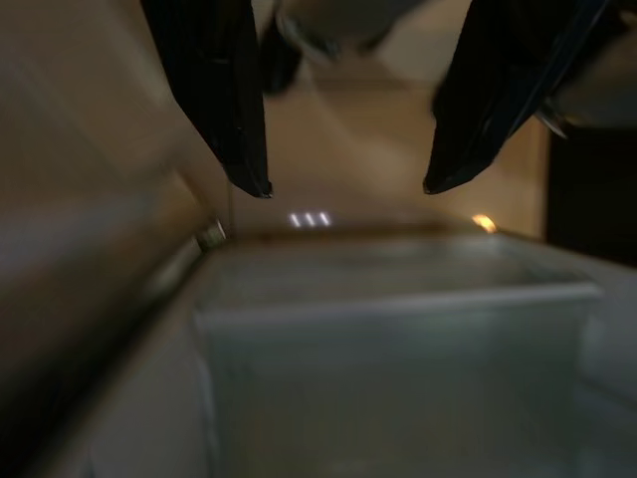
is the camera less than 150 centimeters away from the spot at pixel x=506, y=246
Yes
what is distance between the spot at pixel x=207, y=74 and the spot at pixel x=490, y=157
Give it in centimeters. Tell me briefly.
About 5.9 centimeters, straight-line.
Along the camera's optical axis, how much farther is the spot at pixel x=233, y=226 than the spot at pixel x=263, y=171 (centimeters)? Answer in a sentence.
The spot at pixel x=233, y=226 is farther by 59.5 centimeters.
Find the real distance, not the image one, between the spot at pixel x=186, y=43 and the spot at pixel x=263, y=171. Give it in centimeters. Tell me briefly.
3.6 centimeters
